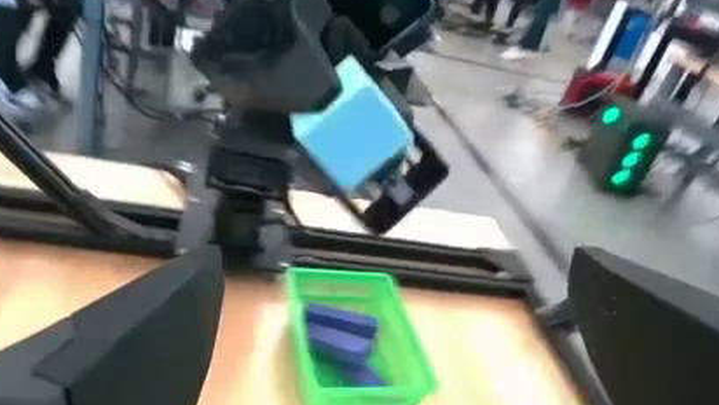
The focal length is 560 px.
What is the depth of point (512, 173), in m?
3.241
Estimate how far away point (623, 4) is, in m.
4.114
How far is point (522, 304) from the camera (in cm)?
69.6
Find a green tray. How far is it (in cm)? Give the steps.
Pixel: (355, 290)
Edges: (294, 349), (416, 337)
Apparent size = √((416 - 294)² + (349 - 337)²) = 123 px
Real size ≈ 11.6 cm
Depth = focal length · real size / apparent size = 560 · 11.6 / 123 = 52.8 cm
